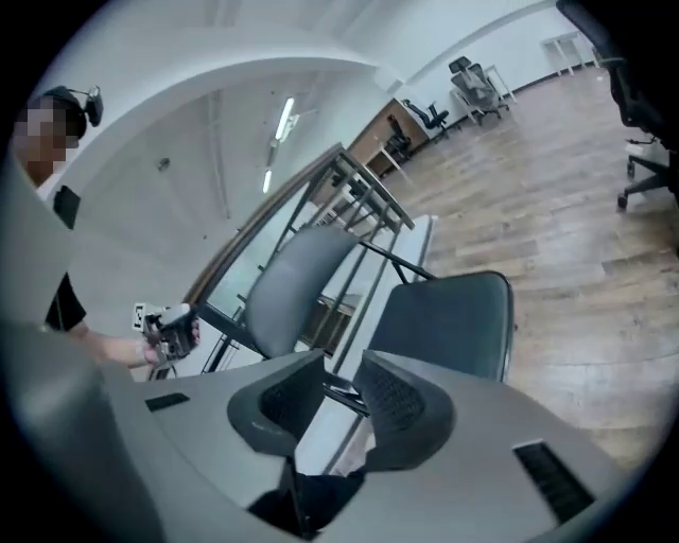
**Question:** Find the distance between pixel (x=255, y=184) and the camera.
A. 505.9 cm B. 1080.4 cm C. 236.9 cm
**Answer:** A. 505.9 cm

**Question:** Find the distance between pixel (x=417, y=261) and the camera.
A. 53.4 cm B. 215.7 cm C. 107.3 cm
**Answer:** C. 107.3 cm

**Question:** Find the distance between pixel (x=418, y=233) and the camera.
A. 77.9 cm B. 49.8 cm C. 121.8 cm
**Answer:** C. 121.8 cm

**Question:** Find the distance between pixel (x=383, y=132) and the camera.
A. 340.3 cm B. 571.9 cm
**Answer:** A. 340.3 cm

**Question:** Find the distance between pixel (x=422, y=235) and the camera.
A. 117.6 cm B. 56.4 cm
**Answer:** A. 117.6 cm

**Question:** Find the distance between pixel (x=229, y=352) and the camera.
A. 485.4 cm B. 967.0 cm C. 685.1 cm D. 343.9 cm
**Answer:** A. 485.4 cm

